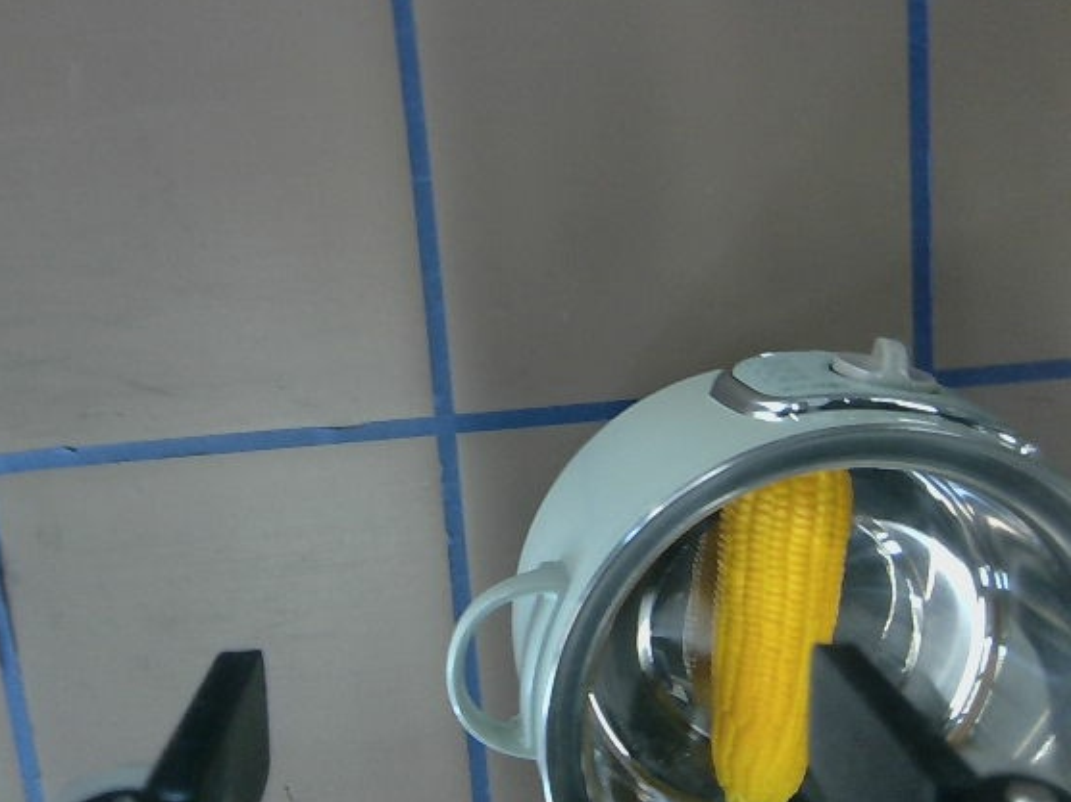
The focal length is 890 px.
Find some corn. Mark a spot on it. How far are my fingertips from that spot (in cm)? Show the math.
Where the fingertips would meet: at (529, 666), depth ≈ 16.0 cm
Corn: at (783, 537), depth ≈ 35.7 cm
Forward = object depth − fingertip depth = 35.7 − 16.0 = 19.7 cm
Right of the fingertips ≈ 11.6 cm
Down from the fingertips ≈ 2.0 cm
Total distance = √(forward² + right² + down²) = √(19.7² + 11.6² + 2.0²) = 22.9 cm
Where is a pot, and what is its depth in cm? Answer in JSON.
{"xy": [958, 570], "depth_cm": 39.2}
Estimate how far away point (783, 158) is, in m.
0.425
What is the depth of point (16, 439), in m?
0.445
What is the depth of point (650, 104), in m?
0.421
